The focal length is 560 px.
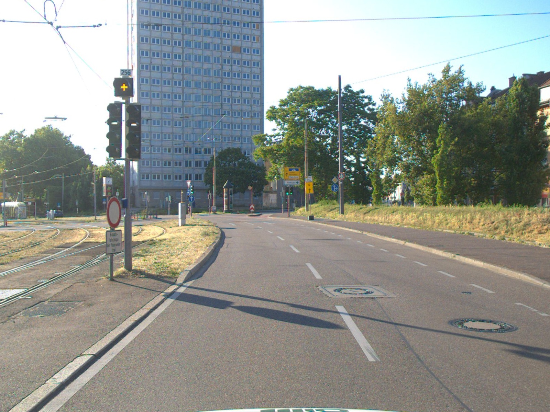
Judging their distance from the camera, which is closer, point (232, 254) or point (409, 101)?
point (232, 254)

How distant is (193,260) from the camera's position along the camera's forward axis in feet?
47.1

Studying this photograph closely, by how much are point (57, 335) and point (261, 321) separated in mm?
2547

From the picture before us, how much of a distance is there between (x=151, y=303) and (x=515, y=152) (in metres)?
39.3

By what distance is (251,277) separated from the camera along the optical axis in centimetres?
1179

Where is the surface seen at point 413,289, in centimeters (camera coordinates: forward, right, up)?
(1020, 255, -146)

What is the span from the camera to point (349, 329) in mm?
6908

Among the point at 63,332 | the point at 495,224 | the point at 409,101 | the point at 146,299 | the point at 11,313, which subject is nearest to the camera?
the point at 63,332

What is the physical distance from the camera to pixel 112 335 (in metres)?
6.43

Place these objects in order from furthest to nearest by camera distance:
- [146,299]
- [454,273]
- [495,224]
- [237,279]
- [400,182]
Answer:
1. [400,182]
2. [495,224]
3. [454,273]
4. [237,279]
5. [146,299]

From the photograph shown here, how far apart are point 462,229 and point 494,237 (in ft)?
10.3

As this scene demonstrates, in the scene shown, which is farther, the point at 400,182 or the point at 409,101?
the point at 400,182

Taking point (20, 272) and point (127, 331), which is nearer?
point (127, 331)

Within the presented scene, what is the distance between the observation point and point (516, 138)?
42.3 meters

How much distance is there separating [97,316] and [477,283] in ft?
23.7

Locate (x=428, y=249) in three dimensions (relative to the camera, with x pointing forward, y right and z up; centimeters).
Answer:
(1839, 507, -136)

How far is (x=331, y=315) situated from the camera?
7.74 metres

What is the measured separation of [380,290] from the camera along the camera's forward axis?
1006 centimetres

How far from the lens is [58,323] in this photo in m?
7.14

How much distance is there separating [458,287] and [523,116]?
35563mm

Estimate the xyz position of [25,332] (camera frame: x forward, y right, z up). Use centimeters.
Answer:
(669, -300, -145)

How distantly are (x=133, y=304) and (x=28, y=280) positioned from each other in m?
3.90

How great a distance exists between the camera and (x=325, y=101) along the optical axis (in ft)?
251
